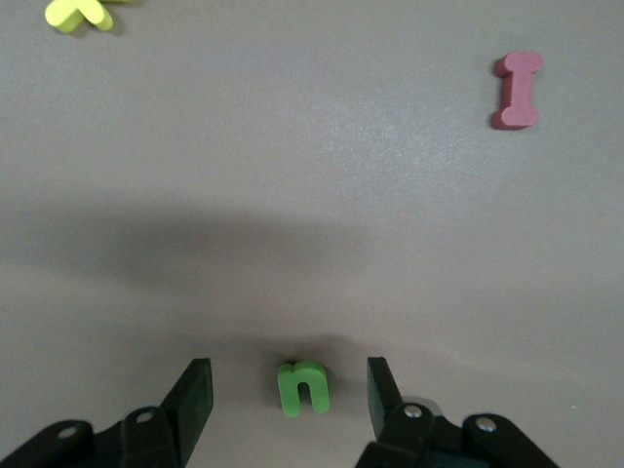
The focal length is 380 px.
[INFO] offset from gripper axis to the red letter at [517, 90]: 10.0 cm to the right / 12.3 cm up
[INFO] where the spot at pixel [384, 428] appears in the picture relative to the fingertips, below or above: below
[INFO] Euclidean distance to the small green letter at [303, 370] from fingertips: 1.5 cm
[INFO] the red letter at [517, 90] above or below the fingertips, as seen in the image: above
